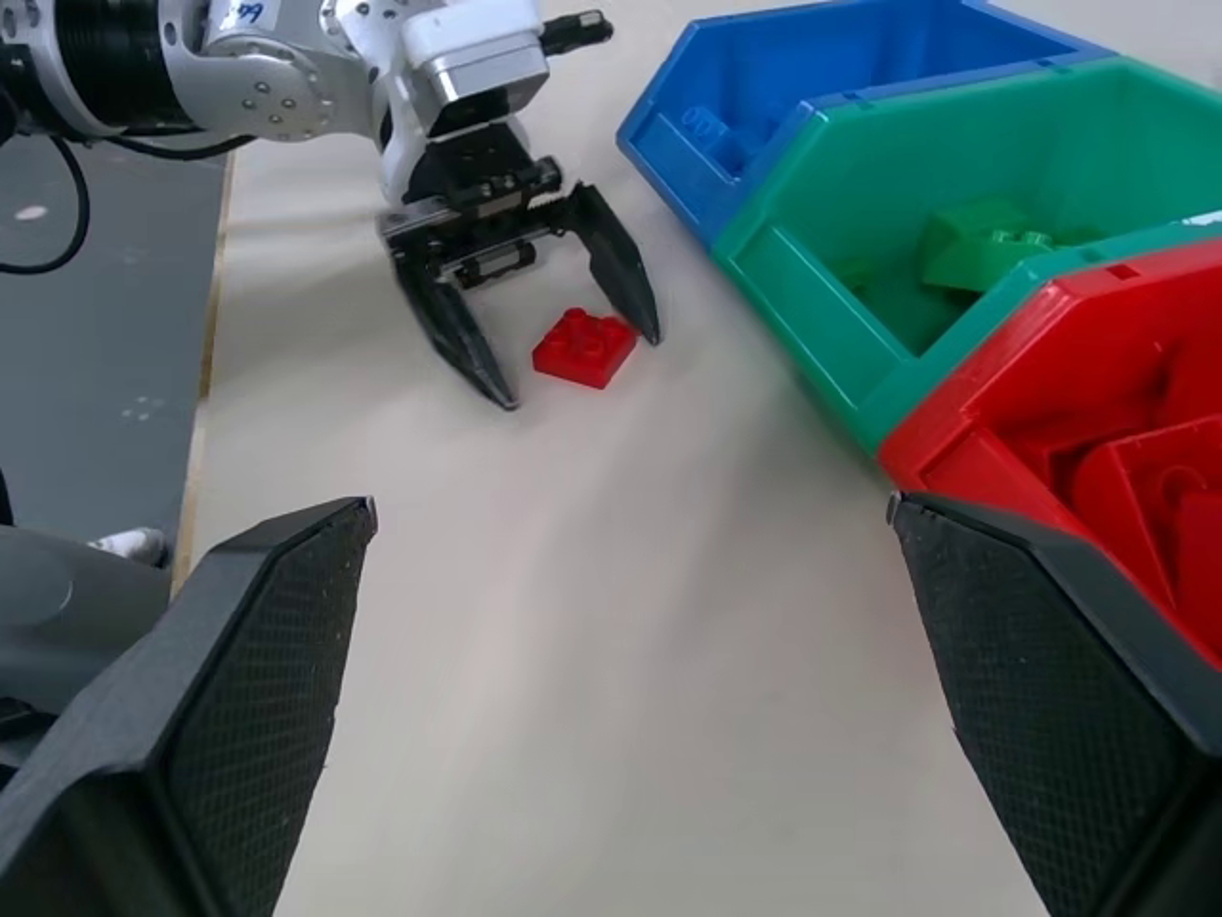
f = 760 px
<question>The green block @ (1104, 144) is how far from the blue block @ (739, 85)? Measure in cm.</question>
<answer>Approx. 14.8 centimetres.</answer>
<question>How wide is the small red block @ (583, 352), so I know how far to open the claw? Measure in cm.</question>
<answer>Approx. 3.2 centimetres.</answer>
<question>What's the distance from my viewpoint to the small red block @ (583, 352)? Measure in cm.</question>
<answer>Approx. 28.8 centimetres.</answer>
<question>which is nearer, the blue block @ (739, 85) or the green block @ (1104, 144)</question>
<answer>The green block.</answer>
